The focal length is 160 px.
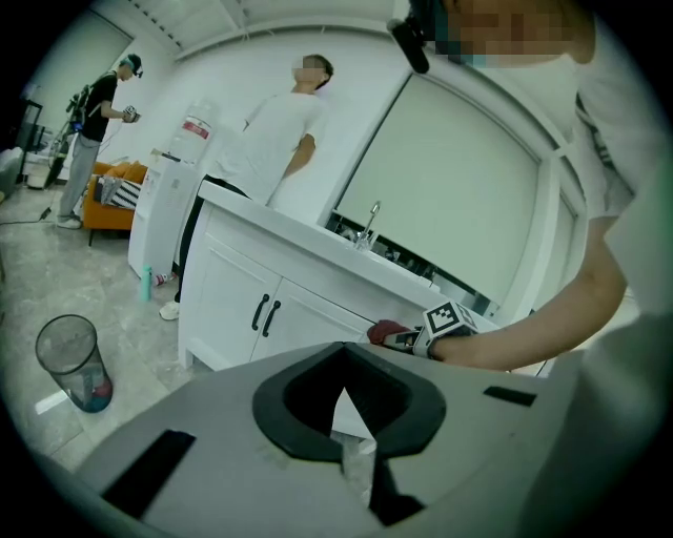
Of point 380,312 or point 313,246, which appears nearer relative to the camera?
point 313,246

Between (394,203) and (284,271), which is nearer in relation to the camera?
(284,271)

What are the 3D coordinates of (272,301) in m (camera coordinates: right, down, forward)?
(-0.175, 0.088, 0.402)

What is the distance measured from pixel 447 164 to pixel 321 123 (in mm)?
890

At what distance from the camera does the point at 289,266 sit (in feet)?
1.265

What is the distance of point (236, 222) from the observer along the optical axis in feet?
1.248

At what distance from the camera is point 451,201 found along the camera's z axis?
905 millimetres

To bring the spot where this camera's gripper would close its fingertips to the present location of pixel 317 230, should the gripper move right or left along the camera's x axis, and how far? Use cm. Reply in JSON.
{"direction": "left", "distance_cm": 5.5}

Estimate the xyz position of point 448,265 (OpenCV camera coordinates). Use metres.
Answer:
(0.739, -0.018, 0.949)

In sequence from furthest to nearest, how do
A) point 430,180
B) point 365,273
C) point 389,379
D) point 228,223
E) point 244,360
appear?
point 430,180
point 244,360
point 228,223
point 365,273
point 389,379

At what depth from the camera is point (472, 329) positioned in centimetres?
22.5

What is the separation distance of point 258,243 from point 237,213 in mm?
91

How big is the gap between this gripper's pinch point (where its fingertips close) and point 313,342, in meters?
0.341

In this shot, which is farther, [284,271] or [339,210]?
[339,210]

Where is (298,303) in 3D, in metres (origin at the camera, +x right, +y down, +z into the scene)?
(-0.104, 0.091, 0.397)

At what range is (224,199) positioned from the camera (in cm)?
34.3

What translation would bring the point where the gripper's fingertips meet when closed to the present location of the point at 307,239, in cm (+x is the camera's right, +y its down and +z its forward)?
(-7.5, -11.6, 22.9)

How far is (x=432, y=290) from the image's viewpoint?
332mm

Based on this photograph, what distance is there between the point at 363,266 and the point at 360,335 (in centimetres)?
19.1

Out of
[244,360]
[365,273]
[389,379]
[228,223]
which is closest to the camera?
[389,379]

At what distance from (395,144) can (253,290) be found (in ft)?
3.992

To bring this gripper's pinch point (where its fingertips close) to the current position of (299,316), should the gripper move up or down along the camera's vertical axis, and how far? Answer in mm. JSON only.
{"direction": "down", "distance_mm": 75}

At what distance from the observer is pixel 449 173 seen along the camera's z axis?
2.904 feet

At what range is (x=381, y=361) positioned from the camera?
0.081 m

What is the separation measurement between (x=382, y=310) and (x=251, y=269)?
357 millimetres

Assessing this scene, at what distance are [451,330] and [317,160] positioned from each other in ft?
3.149

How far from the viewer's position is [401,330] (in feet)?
1.159
